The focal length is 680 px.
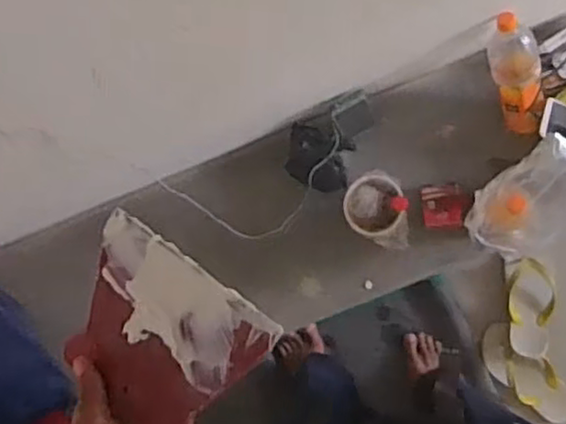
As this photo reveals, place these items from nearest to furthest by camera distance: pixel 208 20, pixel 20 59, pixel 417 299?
pixel 20 59, pixel 208 20, pixel 417 299

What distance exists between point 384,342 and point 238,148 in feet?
1.656

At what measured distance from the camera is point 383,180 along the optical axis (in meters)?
1.180

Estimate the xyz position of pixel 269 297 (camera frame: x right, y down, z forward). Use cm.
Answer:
(-2.5, 16.5, 132.9)

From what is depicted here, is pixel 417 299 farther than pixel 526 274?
Yes

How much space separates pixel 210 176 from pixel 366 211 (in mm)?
316

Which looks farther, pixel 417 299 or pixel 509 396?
pixel 417 299

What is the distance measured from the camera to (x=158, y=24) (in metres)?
1.127

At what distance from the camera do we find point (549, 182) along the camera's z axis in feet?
3.352

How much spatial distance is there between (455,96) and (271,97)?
0.346 m

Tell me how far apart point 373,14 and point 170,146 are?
1.412 ft

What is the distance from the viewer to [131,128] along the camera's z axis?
1.190m

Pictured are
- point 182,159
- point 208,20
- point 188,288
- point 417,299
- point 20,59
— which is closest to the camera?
point 188,288

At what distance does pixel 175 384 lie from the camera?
48.8cm

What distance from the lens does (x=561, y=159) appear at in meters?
0.976

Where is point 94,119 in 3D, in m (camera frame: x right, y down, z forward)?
(-0.300, -0.149, 1.145)

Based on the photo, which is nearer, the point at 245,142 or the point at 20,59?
the point at 20,59

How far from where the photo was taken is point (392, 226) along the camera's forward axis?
3.890ft

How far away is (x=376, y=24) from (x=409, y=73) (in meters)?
0.109

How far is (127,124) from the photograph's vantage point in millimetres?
1184

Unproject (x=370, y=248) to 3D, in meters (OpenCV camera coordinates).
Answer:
(0.165, 0.069, 1.275)

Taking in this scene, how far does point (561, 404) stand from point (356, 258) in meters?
0.496

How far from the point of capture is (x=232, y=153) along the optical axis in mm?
1299
